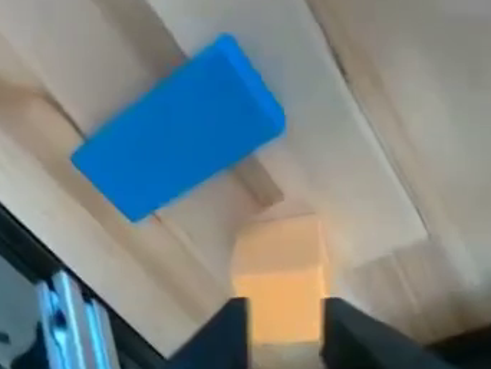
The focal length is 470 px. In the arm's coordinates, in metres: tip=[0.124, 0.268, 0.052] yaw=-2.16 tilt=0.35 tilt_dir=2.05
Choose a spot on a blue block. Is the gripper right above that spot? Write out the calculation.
Blue block: pixel (207, 115)
Spot straight below the gripper: (309, 185)
Error right in the image ≈ -0.030 m
Error up in the image ≈ 0.028 m
Image right, in the arm's axes = (cos(yaw), sin(yaw)) = (cos(-2.16), sin(-2.16)) = (-0.556, -0.831)
Image up, in the arm's axes = (-sin(yaw), cos(yaw)) = (0.831, -0.556)
Move = error right × image right + error up × image up = -0.030 × (-0.556, -0.831) + 0.028 × (0.831, -0.556) = (0.040, 0.009) m
Target = tip + move = (0.124, 0.268) + (0.040, 0.009) = (0.164, 0.277) m
Length of the move = √(0.040² + 0.009²) = 0.041 m
Lined up (within 0.02 m)? 0.041 ≥ 0.02, so no
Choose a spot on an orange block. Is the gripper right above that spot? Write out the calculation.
Orange block: pixel (282, 279)
Spot straight below the gripper: (309, 185)
Error right in the image ≈ -0.004 m
Error up in the image ≈ -0.011 m
Image right, in the arm's axes = (cos(yaw), sin(yaw)) = (cos(-2.16), sin(-2.16)) = (-0.556, -0.831)
Image up, in the arm's axes = (-sin(yaw), cos(yaw)) = (0.831, -0.556)
Move = error right × image right + error up × image up = -0.004 × (-0.556, -0.831) + (-0.011) × (0.831, -0.556) = (-0.007, 0.009) m
Target = tip + move = (0.124, 0.268) + (-0.007, 0.009) = (0.117, 0.277) m
Length of the move = √((-0.007)² + 0.009²) = 0.011 m
Lined up (within 0.02 m)? 0.011 < 0.02, so yes
